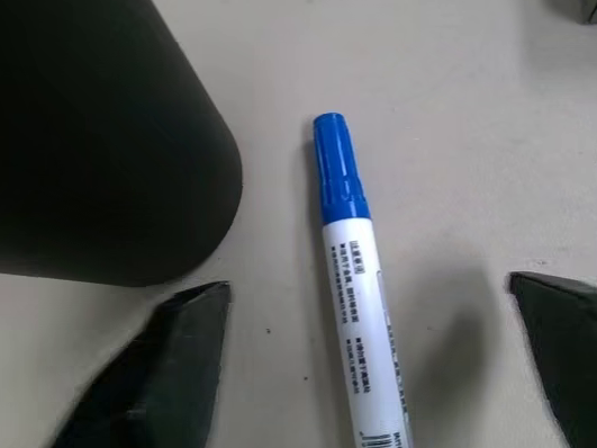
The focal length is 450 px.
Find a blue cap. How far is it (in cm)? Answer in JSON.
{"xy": [341, 172], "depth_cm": 12.1}
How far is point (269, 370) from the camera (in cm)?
11.9
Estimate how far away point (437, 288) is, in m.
0.119
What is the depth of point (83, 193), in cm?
7.7
